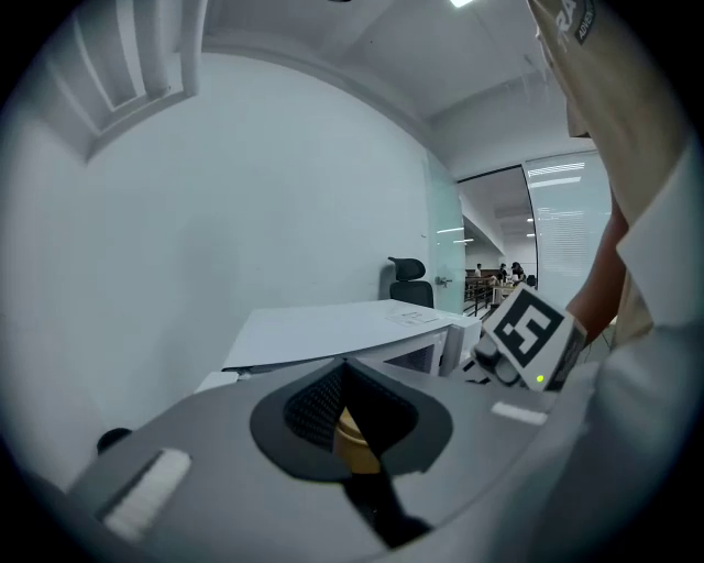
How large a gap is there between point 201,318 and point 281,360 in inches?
27.03

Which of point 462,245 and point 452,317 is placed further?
point 462,245

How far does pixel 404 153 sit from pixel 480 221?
10.267 ft

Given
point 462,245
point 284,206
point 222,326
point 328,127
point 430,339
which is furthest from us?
point 462,245

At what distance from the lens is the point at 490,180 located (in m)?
2.282

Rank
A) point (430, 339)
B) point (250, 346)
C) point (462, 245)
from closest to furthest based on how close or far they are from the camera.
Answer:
point (250, 346) < point (430, 339) < point (462, 245)

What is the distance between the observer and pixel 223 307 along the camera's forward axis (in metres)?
0.607

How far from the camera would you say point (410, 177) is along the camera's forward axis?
1.335 m

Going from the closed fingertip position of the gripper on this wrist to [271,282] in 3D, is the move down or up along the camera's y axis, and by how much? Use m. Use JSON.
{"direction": "up", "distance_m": 0.043}

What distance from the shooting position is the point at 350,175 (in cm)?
96.0

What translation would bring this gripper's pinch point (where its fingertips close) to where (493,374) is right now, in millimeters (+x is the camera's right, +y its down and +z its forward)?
(143, 48, 21)

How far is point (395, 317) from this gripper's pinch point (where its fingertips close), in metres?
0.240

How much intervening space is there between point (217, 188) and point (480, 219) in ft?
14.933

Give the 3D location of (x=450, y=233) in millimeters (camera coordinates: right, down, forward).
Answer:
(1111, -523, 1683)

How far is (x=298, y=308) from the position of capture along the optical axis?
1.338ft

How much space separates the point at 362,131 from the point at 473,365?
148.7cm

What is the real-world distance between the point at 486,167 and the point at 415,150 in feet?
3.432

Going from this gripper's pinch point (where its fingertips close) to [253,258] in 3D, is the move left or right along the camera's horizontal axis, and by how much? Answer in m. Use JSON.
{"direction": "left", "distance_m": 0.449}

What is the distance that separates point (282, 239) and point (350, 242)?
39.9 centimetres

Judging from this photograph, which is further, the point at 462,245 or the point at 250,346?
the point at 462,245

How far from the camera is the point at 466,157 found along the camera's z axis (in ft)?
5.441

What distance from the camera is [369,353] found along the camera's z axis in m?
0.202

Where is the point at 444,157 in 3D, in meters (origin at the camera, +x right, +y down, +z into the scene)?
(1.330, -1.754, 1.880)

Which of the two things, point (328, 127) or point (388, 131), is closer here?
point (328, 127)

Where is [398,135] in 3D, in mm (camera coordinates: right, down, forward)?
(439, -1363, 1246)

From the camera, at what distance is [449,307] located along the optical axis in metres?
1.681

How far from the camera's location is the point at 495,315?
133mm
